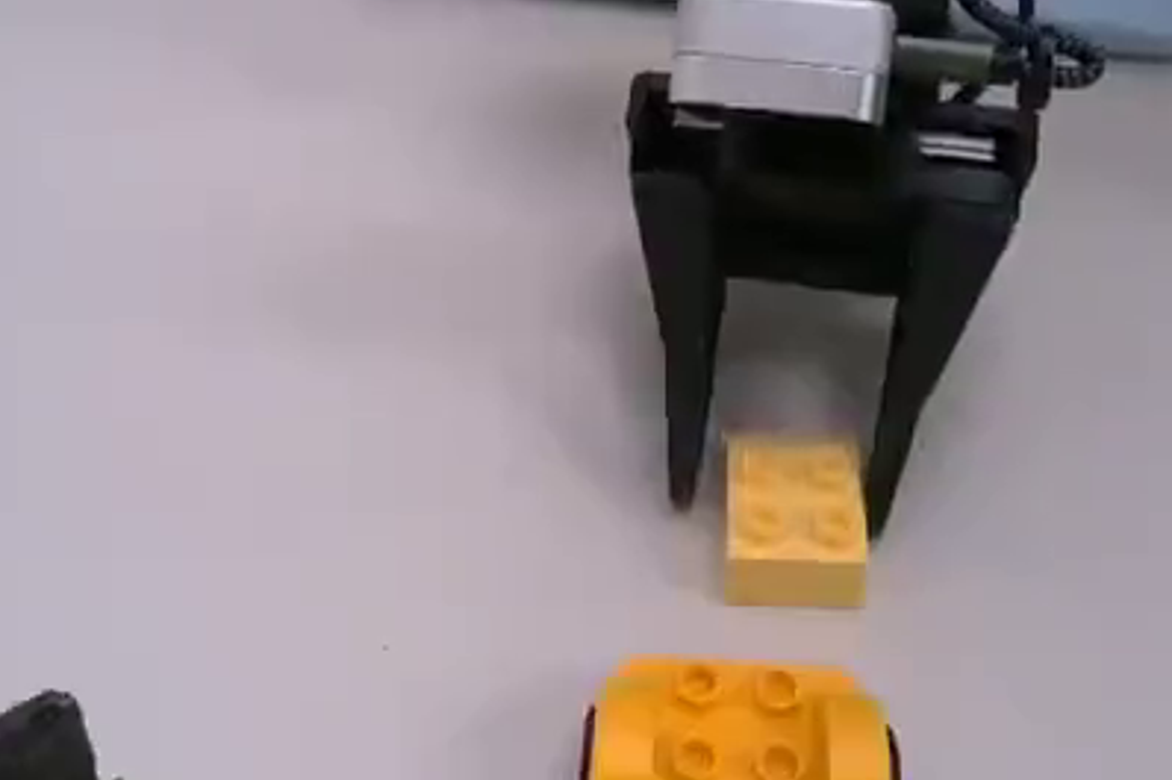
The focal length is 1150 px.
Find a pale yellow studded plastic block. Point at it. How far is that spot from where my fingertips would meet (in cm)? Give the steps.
Where the fingertips would meet: at (661, 752), depth ≈ 9.5 cm
Pale yellow studded plastic block: at (796, 507), depth ≈ 27.5 cm
Ahead = object depth - fingertip depth = 27.5 - 9.5 = 18.0 cm
Right of the fingertips ≈ 3.3 cm
Down from the fingertips ≈ 0.7 cm
Straight-line distance = sqrt(ahead^2 + right^2 + down^2) = sqrt(18.0^2 + 3.3^2 + 0.7^2) = 18.3 cm
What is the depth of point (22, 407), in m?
0.31
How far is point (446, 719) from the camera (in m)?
0.25
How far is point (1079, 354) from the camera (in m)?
0.34
